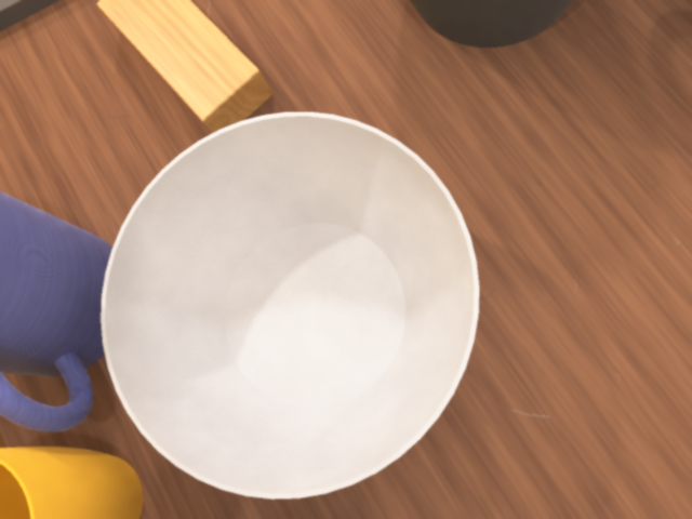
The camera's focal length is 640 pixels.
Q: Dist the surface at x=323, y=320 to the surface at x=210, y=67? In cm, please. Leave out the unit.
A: 13.6
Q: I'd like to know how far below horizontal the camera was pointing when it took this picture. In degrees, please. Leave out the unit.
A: 73
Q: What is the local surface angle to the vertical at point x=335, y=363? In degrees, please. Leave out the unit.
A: 90
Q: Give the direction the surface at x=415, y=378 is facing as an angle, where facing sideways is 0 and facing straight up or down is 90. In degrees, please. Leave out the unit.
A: 37
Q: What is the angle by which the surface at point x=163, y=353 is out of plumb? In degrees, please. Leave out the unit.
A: 30
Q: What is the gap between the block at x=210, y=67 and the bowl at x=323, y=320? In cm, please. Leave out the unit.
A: 3.7
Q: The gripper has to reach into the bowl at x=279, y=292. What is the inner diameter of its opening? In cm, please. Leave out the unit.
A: 14.7
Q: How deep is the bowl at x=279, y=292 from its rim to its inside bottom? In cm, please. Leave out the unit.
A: 5.4
